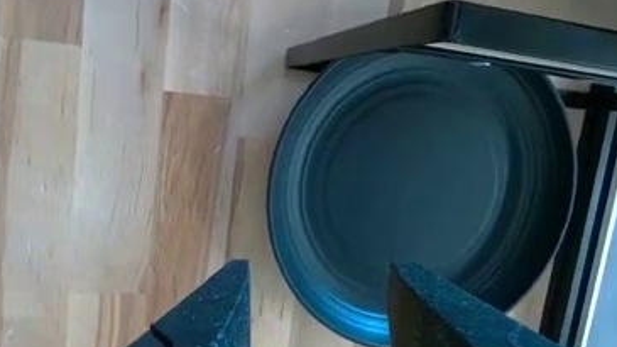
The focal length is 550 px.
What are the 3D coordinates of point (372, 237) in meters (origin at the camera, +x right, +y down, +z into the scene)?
(0.040, 0.041, 0.348)

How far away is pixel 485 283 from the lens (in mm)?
365

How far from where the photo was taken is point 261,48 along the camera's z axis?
1.019ft

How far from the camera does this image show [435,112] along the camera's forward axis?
343 millimetres

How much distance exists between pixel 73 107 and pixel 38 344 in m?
0.138

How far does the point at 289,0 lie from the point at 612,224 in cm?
26.3

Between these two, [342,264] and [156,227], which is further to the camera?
[342,264]

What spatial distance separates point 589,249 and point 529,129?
0.326 feet

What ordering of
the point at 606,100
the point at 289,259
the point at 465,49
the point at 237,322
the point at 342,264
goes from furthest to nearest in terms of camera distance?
the point at 606,100 > the point at 342,264 > the point at 289,259 > the point at 465,49 > the point at 237,322

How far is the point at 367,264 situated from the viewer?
0.349 meters

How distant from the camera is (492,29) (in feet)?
0.491

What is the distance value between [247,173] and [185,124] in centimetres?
4.6

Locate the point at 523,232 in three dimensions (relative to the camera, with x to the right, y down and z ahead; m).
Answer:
(0.138, 0.038, 0.363)

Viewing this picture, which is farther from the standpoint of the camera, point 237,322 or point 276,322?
point 276,322

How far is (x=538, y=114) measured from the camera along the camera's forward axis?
0.345 meters

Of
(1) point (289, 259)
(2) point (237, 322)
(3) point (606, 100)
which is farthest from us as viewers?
(3) point (606, 100)

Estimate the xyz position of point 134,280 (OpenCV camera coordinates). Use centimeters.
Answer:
(-10.2, 6.2, 31.3)

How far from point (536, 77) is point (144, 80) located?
0.742 ft

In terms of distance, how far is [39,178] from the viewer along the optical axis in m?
0.288

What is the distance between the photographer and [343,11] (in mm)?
320

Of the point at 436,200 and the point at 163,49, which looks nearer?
the point at 163,49

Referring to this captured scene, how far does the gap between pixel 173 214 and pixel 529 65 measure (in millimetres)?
210

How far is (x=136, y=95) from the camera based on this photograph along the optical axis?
296mm
